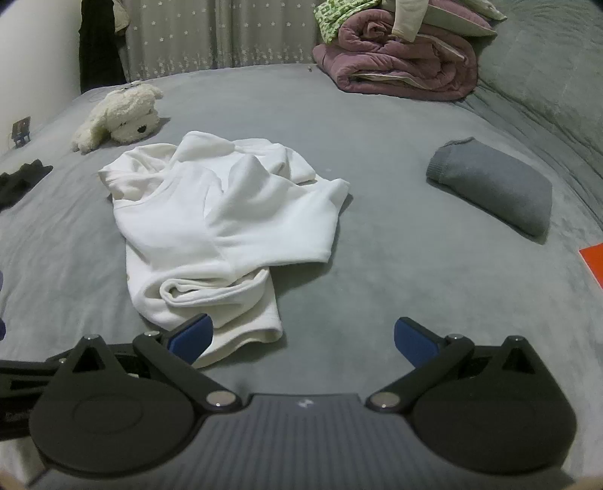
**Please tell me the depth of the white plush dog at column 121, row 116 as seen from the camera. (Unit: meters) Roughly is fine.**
Approx. 0.44 m

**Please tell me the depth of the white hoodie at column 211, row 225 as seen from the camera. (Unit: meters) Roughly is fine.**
Approx. 0.22 m

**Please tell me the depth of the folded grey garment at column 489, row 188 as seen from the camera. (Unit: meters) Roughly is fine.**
Approx. 0.30 m

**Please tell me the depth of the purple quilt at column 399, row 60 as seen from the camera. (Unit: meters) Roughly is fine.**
Approx. 0.69 m

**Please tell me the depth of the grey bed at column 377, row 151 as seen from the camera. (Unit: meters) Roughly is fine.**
Approx. 0.43 m

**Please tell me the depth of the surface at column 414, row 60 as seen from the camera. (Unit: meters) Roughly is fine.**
Approx. 0.70 m

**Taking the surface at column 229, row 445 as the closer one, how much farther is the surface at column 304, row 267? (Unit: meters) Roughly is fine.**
Approx. 0.21 m

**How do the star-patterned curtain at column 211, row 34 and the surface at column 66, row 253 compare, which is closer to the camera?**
The surface at column 66, row 253

